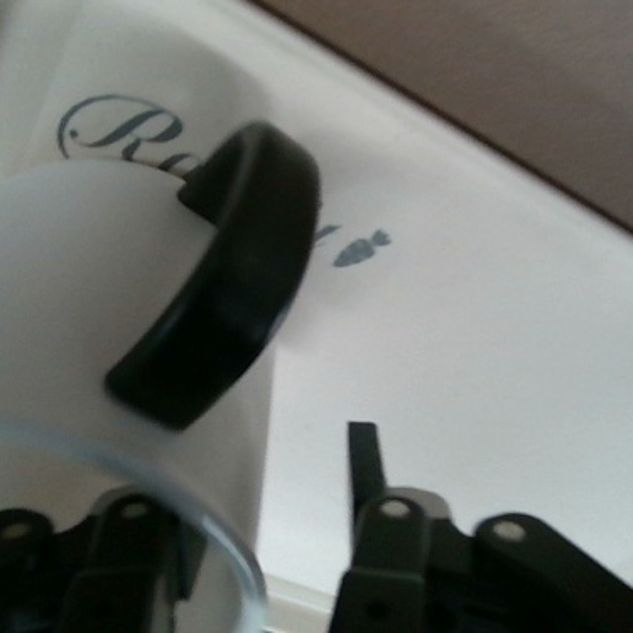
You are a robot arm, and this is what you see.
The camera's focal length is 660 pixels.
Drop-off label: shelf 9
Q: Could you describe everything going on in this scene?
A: A white cup with a thick black handle is seen up close, with black gripper fingers at the bottom of the view. Behind it is a pale surface with dark script lettering and a small printed motif. A brownish area fills the upper right corner.
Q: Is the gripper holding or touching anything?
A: It seems to straddle the cup's rim; contact is unclear
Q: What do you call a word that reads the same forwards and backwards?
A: A palindrome
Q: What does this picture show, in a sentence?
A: It shows a close-up of a white cup with a black handle in front of a pale surface with decorative printing, with a black gripper near the cup's rim.
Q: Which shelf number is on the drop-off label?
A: The drop-off label says shelf 9.
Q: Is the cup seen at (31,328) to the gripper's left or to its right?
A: left
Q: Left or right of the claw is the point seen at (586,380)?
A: right
